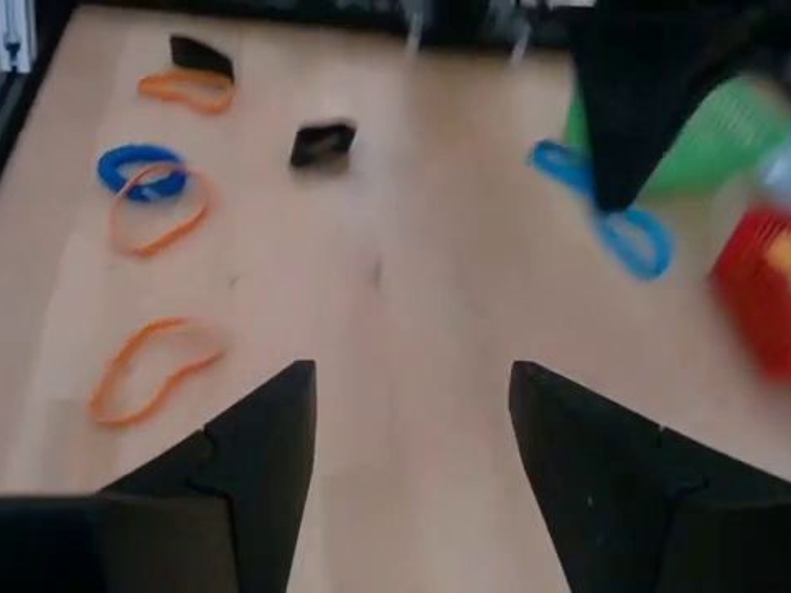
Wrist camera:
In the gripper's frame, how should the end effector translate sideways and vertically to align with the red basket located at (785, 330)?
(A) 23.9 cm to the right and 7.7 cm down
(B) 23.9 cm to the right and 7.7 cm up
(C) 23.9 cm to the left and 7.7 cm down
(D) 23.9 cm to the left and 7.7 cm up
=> A
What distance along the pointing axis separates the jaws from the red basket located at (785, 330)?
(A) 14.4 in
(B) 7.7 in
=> B
